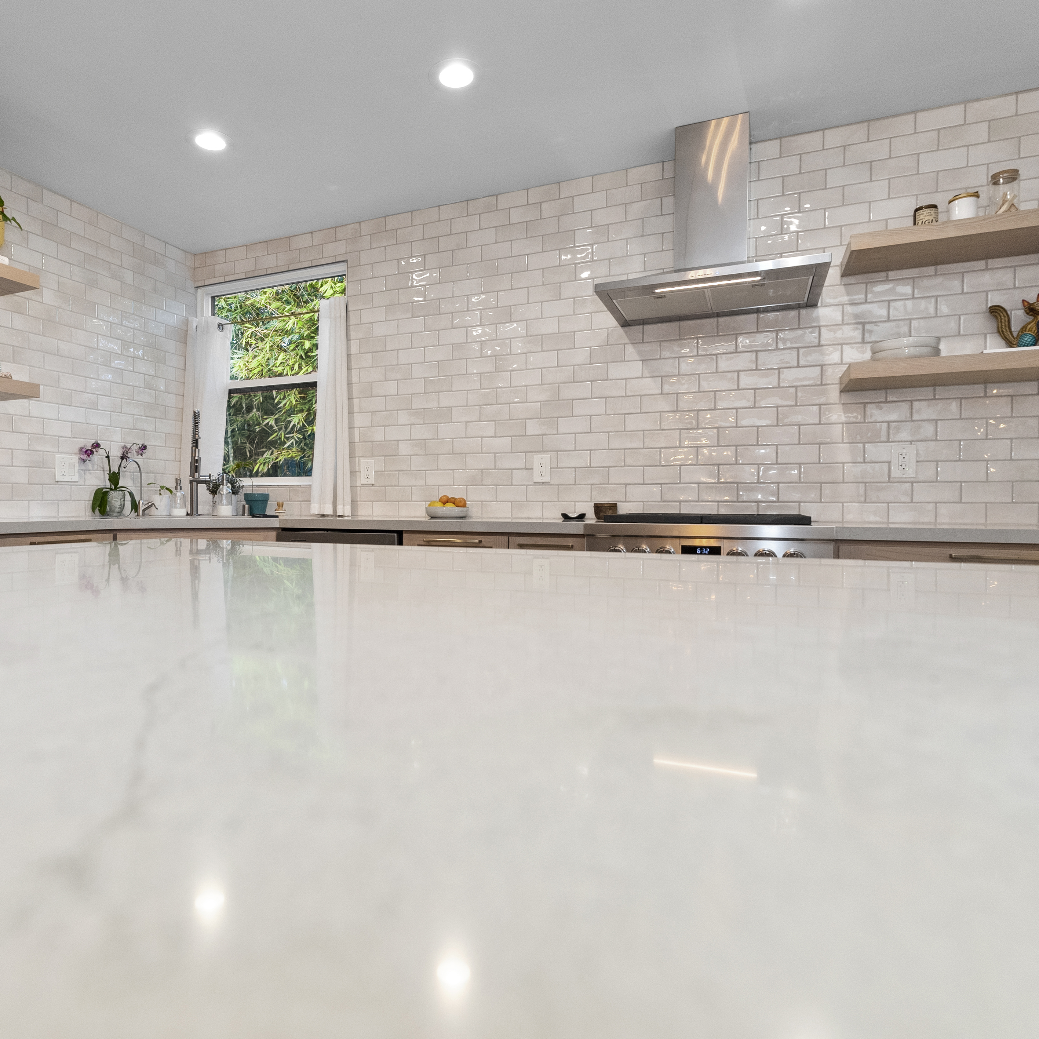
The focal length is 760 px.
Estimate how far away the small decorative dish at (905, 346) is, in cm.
293.9
